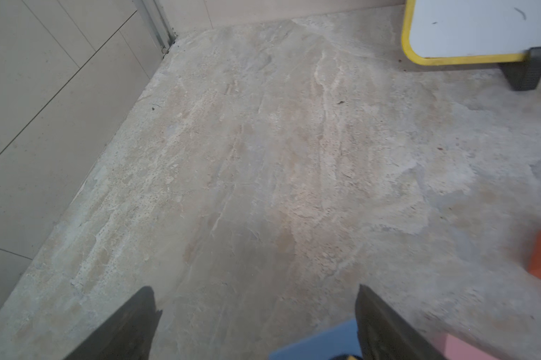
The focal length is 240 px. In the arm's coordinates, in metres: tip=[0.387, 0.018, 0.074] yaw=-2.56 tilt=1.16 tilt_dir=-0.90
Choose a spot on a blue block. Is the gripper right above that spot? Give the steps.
Blue block: pixel (333, 343)
Spot straight below the gripper: (278, 318)
Offset right in the image: about 0.029 m
Offset up in the image: about -0.014 m
Image right, in the arm's axes = (cos(yaw), sin(yaw)) = (cos(-2.56), sin(-2.56)) = (-0.836, -0.549)
Image up, in the arm's axes = (-sin(yaw), cos(yaw)) = (0.549, -0.836)
Move = offset right * image right + offset up * image up = 0.029 * (-0.836, -0.549) + (-0.014) * (0.549, -0.836) = (-0.032, -0.004) m
Goal = tip + move = (0.387, 0.018) + (-0.032, -0.004) = (0.355, 0.014) m
Length of the move = sqrt((-0.032)^2 + (-0.004)^2) = 0.032 m
Lined up (within 0.02 m)? 0.032 >= 0.02, so no
